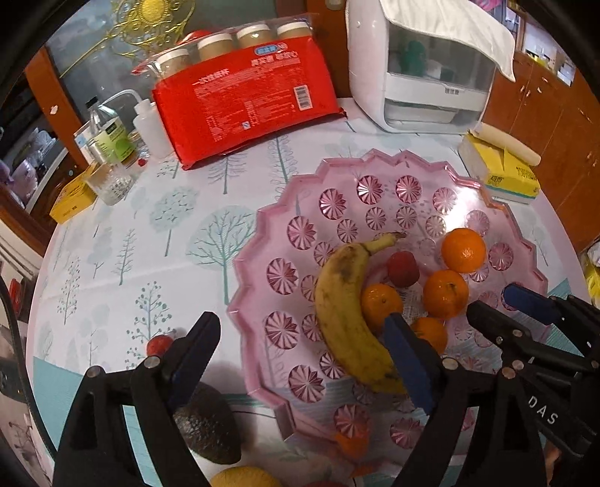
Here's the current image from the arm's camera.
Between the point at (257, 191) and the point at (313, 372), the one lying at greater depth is the point at (257, 191).
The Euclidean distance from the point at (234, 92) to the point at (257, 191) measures 16 centimeters.
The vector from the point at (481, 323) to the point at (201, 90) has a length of 40 centimeters.
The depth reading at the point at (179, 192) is 31 centimeters.
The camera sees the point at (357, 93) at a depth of 34 centimeters.
